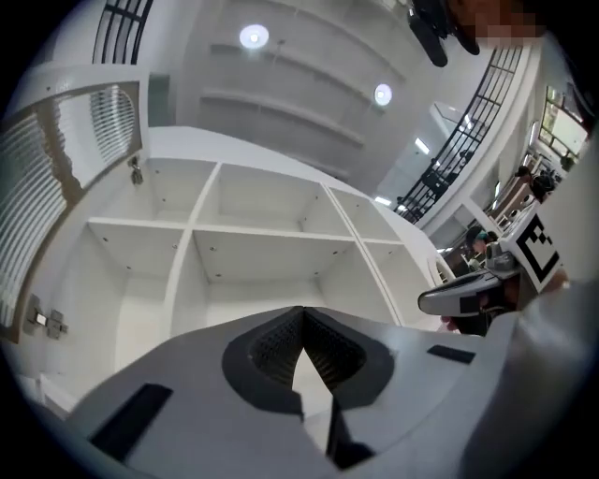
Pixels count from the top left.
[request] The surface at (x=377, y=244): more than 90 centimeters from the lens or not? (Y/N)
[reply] N.
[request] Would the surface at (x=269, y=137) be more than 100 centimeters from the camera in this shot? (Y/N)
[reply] Y.
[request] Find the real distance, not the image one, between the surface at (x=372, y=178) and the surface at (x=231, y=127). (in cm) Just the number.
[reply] 506
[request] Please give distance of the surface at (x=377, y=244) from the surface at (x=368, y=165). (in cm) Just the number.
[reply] 561
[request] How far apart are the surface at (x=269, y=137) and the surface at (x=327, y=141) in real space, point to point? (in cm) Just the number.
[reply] 187
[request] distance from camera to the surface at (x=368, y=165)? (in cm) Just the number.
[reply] 473
